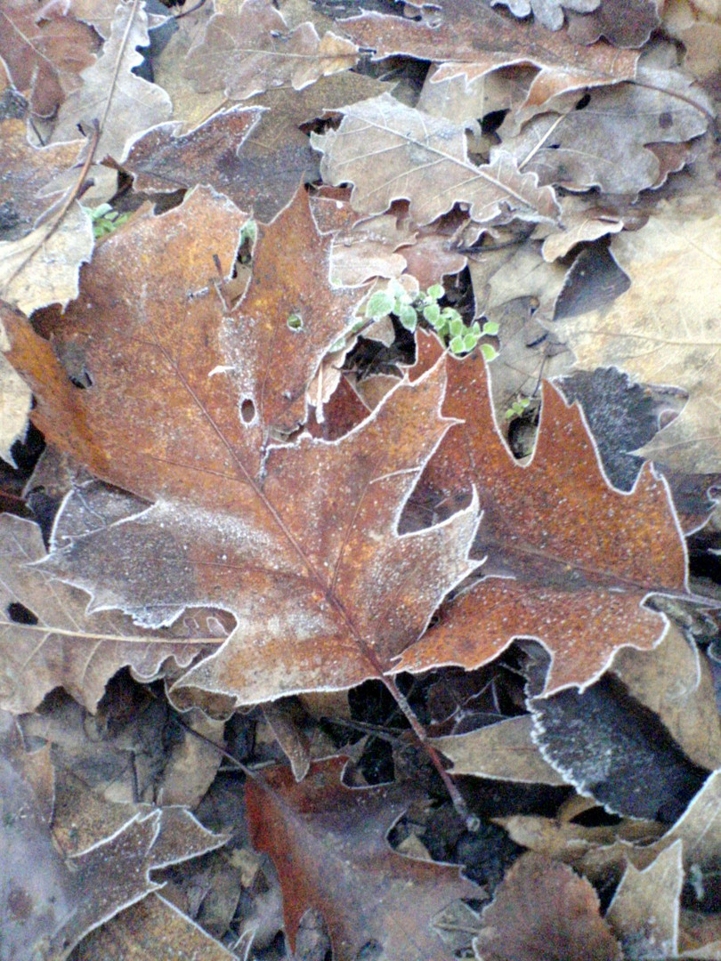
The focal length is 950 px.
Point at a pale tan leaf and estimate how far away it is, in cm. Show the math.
Pixel: (423, 166)
Edges: (313, 135), (555, 208)
Size in pixels = sqrt((555 - 313)^2 + (208 - 135)^2) = 253 px
True size: about 7.5 cm
Depth = focal length * true size / size in pixels = 950 * 7.5 / 253 = 28.2 cm
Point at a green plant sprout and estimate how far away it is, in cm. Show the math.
Pixel: (432, 316)
Edges: (374, 293), (495, 351)
Size in pixels = sqrt((495 - 374)^2 + (351 - 293)^2) = 134 px
True size: about 3.7 cm
Depth = focal length * true size / size in pixels = 950 * 3.7 / 134 = 26.2 cm
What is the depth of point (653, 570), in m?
0.218
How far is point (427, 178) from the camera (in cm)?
28.0
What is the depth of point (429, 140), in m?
0.283
